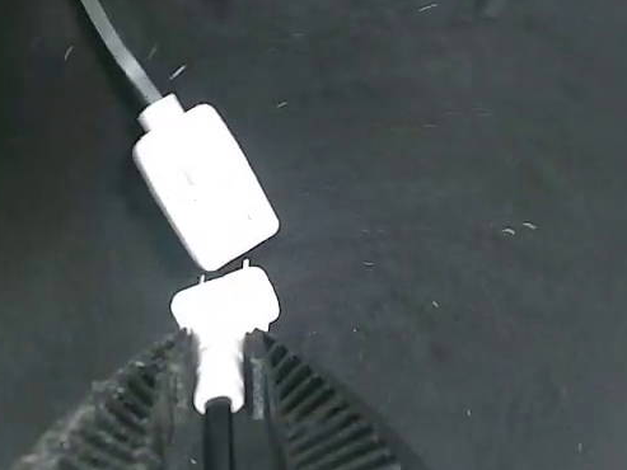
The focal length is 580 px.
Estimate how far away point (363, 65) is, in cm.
21.6
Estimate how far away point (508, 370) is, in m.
0.264
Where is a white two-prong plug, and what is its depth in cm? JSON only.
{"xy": [227, 309], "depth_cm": 13.8}
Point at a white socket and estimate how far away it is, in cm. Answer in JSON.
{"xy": [207, 186], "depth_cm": 19.0}
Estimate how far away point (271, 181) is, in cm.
21.6
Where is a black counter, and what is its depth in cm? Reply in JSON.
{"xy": [497, 167], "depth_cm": 24.0}
